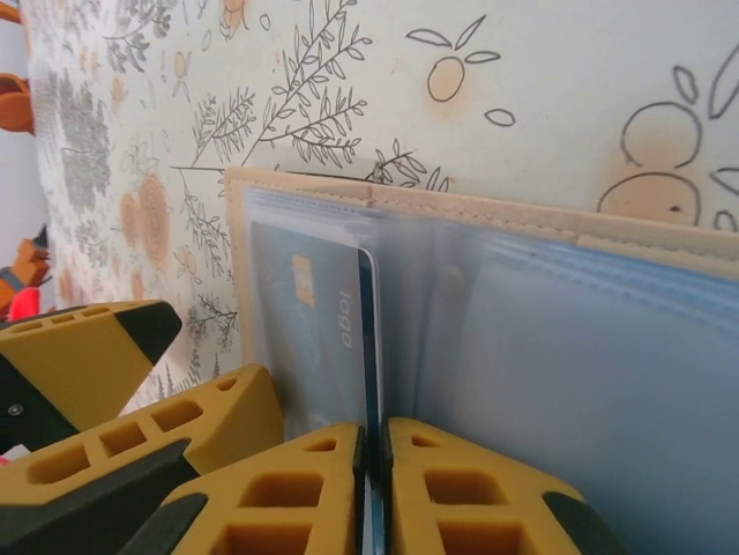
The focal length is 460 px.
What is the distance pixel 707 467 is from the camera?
0.199 feet

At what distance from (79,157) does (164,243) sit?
0.588 ft

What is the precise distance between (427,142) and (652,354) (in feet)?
0.177

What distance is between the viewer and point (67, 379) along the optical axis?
17.7 centimetres

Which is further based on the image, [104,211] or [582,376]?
[104,211]

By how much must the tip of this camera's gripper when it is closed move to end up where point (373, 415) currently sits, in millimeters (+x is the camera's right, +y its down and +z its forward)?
(0, -3, 7)

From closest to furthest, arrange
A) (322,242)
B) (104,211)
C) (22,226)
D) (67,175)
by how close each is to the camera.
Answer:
(322,242) → (104,211) → (67,175) → (22,226)

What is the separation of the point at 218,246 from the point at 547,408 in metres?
0.130

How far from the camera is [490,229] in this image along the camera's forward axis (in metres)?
0.081

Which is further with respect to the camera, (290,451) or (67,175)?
(67,175)

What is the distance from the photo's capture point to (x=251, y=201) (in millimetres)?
141

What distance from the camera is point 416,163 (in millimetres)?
93

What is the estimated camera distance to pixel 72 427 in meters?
0.181

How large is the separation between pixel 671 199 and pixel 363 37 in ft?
0.234

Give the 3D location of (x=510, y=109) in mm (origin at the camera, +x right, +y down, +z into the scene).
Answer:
(24, -28, 76)

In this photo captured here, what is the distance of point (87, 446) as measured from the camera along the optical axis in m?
0.094

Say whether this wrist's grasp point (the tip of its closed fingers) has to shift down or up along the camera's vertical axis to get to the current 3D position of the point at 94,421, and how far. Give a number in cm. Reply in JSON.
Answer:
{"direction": "down", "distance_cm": 2.5}

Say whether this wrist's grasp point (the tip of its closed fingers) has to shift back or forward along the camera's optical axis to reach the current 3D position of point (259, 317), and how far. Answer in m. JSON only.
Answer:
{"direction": "forward", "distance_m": 0.052}

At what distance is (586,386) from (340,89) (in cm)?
8.3

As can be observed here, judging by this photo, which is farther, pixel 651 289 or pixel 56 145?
pixel 56 145

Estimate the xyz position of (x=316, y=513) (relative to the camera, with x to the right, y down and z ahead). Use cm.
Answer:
(-0.7, 3.1, 5.9)

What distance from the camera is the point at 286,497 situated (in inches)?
2.87

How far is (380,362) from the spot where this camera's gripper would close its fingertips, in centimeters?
1.7

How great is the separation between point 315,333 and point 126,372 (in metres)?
0.118

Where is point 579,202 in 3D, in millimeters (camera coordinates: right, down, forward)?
(32, -11, 70)

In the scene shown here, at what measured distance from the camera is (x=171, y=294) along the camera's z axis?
214mm

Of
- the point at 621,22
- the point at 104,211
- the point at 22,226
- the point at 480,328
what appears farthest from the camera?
the point at 22,226
